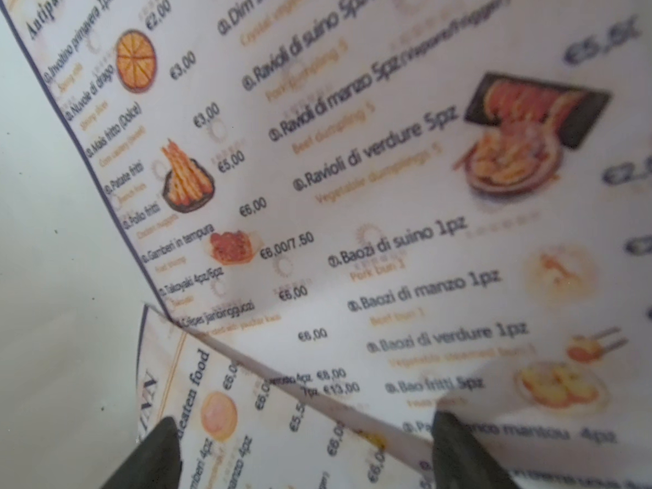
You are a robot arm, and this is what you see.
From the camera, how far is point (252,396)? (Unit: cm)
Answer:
12.4 cm.
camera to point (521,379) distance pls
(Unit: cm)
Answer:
8.2 cm, roughly.
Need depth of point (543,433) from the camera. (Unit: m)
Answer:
Roughly 0.084 m.
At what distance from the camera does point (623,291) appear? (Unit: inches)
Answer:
I'd say 2.7 in.
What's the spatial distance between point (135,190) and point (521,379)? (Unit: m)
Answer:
Close to 0.116 m.
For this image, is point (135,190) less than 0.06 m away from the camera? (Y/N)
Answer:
N
